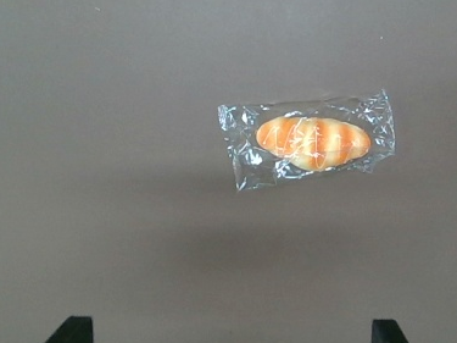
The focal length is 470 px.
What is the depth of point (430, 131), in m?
0.56
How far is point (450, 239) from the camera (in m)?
0.58
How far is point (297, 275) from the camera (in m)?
0.57
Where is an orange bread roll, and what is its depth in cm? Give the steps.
Pixel: (316, 143)
Edge pixels: (260, 144), (369, 144)
Apparent size = 369 - 260 = 109 px
Real size: about 12.4 cm
Distance = focal length * real size / apparent size = 470 * 12.4 / 109 = 53.5 cm
